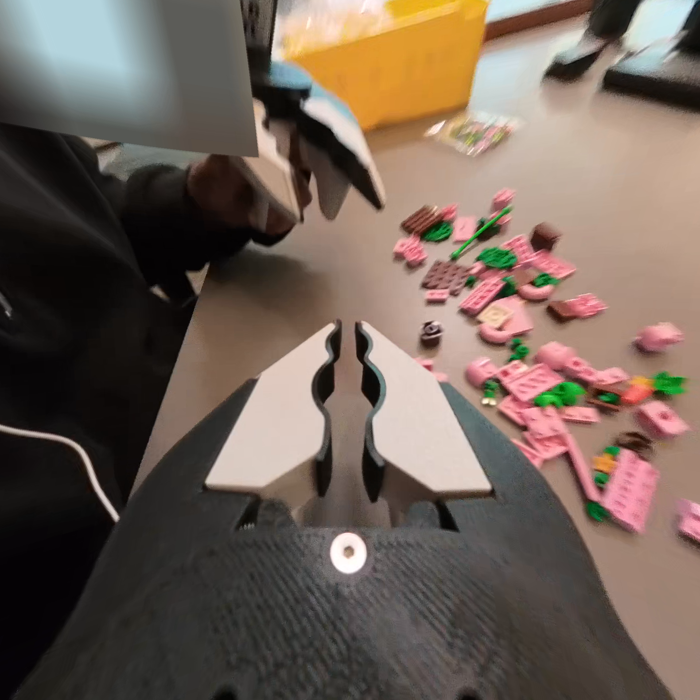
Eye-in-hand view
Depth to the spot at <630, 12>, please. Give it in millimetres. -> 445 millimetres.
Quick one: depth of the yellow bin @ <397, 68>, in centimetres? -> 38.6 centimetres.
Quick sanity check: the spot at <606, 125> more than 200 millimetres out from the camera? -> Yes.
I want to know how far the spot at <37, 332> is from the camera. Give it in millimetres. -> 184 millimetres.
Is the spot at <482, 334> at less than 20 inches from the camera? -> Yes.
